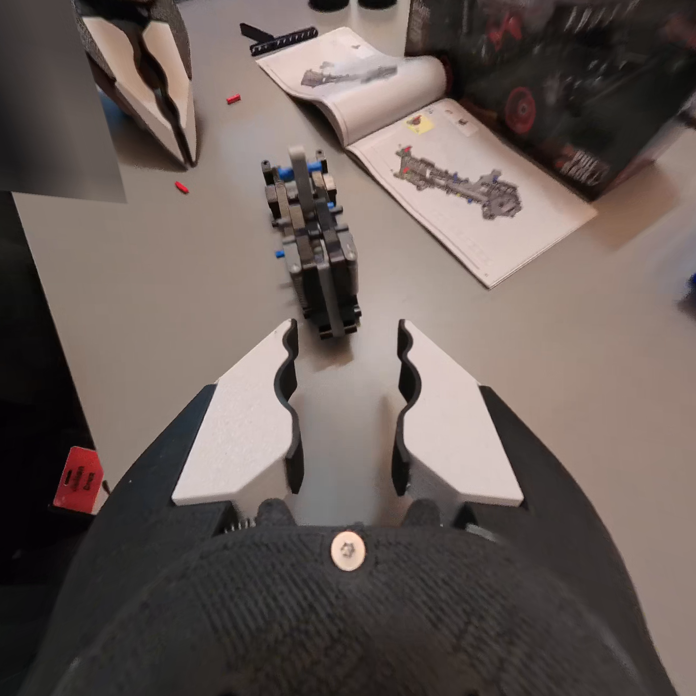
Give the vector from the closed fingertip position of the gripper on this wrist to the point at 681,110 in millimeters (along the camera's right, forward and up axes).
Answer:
(221, 41, 143)

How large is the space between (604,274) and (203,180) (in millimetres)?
356

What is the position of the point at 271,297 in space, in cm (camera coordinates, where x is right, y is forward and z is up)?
(-6.0, 22.8, 3.9)

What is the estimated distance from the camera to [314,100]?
0.280 metres

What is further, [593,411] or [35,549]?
[35,549]

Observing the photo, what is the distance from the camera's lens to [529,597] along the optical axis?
1.76 inches

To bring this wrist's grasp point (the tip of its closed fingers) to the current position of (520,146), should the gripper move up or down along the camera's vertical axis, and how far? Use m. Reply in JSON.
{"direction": "up", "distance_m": 0.178}

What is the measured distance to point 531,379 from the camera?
0.659 feet

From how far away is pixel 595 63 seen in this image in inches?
8.11

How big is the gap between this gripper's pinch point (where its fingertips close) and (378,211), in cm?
15.1

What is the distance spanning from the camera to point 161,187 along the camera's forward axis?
0.274 meters

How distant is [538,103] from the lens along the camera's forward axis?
0.248 m

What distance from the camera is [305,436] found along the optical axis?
0.623ft

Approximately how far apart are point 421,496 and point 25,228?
1.254 ft

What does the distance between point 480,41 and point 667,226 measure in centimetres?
22.7

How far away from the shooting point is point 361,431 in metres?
0.191

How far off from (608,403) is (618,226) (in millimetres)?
157

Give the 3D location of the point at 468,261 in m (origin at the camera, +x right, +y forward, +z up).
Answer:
(0.097, 0.234, 0.069)

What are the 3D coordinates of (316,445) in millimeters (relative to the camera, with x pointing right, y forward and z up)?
(-20, 188, -63)

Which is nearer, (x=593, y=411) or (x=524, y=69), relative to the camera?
(x=593, y=411)

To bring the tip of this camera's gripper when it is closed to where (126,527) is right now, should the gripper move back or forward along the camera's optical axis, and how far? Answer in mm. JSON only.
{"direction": "back", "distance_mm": 96}

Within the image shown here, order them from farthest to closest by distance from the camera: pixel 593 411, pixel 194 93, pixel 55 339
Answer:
pixel 194 93, pixel 55 339, pixel 593 411

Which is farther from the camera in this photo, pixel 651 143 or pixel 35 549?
pixel 35 549

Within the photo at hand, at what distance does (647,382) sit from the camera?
0.198 metres

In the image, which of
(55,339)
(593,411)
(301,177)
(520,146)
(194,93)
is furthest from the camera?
(194,93)

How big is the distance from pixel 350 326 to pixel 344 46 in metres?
0.383

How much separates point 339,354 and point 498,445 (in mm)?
146
